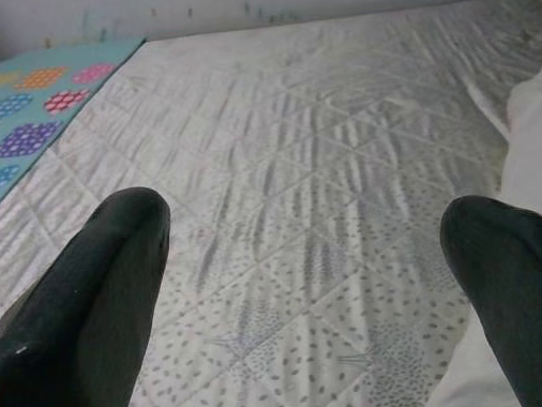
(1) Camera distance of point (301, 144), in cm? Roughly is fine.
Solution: About 78 cm
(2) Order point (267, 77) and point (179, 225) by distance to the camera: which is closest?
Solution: Point (179, 225)
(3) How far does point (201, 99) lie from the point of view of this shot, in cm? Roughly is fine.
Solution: About 98 cm
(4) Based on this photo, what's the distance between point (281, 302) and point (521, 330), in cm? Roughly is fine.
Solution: About 46 cm
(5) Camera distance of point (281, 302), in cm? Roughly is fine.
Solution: About 53 cm
